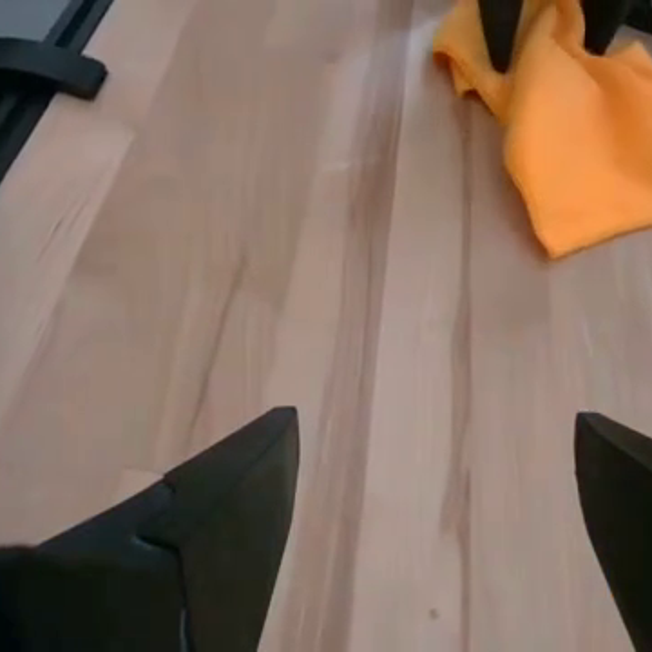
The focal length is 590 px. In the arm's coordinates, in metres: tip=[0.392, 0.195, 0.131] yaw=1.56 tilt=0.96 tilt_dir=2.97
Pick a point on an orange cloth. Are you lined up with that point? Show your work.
Orange cloth: pixel (596, 147)
Spot straight below the gripper: (334, 573)
Offset right in the picture ≈ 0.154 m
Offset up in the picture ≈ 0.260 m
Picture right, in the arm's axes = (cos(yaw), sin(yaw)) = (cos(1.56), sin(1.56)) = (0.011, 1.000)
Picture up, in the arm's axes = (-sin(yaw), cos(yaw)) = (-1.000, 0.011)
Move = offset right · picture right + offset up · picture up = 0.154 · (0.011, 1.000) + 0.260 · (-1.000, 0.011) = (-0.258, 0.157) m
Target = tip + move = (0.392, 0.195) + (-0.258, 0.157) = (0.134, 0.352) m
Distance to move = √((-0.258)² + 0.157²) = 0.302 m
Lined up (within 0.02 m)? 0.302 ≥ 0.02, so no
